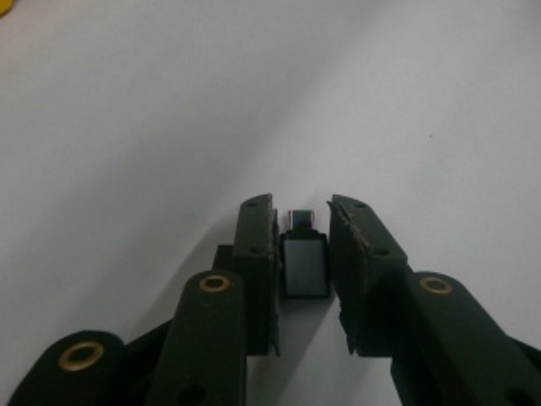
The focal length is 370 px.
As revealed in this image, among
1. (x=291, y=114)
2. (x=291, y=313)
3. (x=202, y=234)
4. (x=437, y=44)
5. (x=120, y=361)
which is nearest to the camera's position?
(x=120, y=361)

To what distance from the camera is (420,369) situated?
0.200 feet

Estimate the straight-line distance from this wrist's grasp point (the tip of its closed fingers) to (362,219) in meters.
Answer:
0.03

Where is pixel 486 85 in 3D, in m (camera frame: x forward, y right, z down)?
(0.151, 0.089, -0.049)

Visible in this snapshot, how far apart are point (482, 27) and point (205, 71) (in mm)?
126

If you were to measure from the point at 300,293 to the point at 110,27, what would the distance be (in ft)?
0.43

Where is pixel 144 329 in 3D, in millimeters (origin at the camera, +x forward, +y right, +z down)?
(104, -36, 36)

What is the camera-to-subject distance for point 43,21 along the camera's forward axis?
0.484 ft

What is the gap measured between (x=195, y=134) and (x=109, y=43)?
0.06 m

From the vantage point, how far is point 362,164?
0.13 meters

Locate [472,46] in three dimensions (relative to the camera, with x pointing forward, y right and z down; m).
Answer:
(0.159, 0.088, -0.068)

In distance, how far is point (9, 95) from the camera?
0.13 meters

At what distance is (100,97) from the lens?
13.5 centimetres

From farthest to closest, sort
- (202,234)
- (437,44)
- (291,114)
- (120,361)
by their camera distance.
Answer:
(437,44), (291,114), (202,234), (120,361)

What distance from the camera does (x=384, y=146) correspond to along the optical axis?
0.442 feet

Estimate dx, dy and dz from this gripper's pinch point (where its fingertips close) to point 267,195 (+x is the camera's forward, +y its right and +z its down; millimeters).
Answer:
(6, -10, -10)

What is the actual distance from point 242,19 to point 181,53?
0.03 metres

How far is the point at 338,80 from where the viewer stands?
146 millimetres

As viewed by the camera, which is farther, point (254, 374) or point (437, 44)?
point (437, 44)

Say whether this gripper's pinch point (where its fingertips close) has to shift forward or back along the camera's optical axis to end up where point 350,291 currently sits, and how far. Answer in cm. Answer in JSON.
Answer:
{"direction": "back", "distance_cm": 3.5}

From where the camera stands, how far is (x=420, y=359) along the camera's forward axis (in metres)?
0.06

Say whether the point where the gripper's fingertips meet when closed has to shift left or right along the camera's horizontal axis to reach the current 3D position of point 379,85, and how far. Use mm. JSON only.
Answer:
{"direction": "right", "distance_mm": 34}

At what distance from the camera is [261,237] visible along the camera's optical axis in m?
0.08

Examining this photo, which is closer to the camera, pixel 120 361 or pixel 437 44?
pixel 120 361

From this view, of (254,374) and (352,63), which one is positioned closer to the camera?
(254,374)

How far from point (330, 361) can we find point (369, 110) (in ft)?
0.30

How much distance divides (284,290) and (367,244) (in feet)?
0.08
